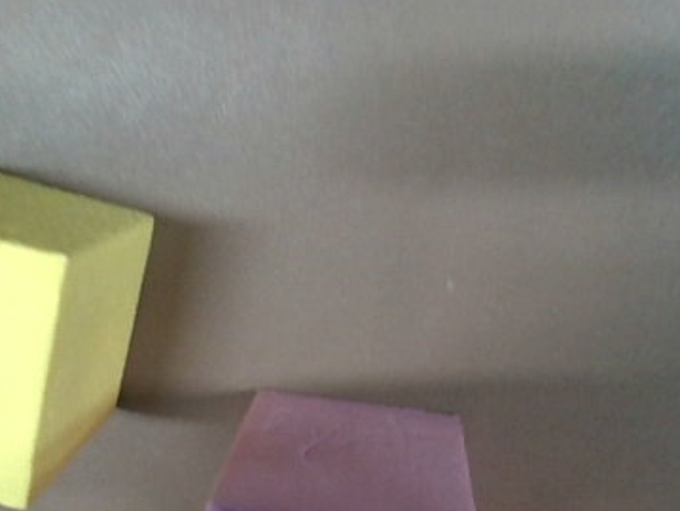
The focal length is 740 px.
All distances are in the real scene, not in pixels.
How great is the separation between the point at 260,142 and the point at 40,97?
0.063 m

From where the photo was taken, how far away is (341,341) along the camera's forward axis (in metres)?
0.213

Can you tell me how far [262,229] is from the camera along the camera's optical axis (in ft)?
0.681

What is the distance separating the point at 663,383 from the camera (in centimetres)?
20.8

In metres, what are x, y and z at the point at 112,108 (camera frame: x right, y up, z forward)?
(-0.063, 0.040, 0.204)

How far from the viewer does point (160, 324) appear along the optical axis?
216 millimetres

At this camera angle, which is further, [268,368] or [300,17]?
[268,368]

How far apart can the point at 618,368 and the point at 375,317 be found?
0.070m

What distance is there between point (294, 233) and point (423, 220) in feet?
0.118

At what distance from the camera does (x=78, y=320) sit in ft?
0.552

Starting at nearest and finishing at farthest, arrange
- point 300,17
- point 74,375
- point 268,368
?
point 74,375 < point 300,17 < point 268,368

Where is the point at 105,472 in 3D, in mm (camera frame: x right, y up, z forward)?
(-75, -69, 228)

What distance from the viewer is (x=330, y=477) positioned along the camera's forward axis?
0.568ft

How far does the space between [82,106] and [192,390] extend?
0.287 feet

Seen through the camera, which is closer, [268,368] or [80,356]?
[80,356]

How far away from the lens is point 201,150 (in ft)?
0.670

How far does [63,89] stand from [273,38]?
0.060 meters

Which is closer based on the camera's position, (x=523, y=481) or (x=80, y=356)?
(x=80, y=356)

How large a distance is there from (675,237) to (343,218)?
9.0cm

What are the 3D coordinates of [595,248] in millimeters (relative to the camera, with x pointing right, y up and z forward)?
(70, 2, 202)

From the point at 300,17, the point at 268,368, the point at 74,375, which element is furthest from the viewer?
the point at 268,368

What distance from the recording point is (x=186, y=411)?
221 mm

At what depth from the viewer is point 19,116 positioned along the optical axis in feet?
0.676
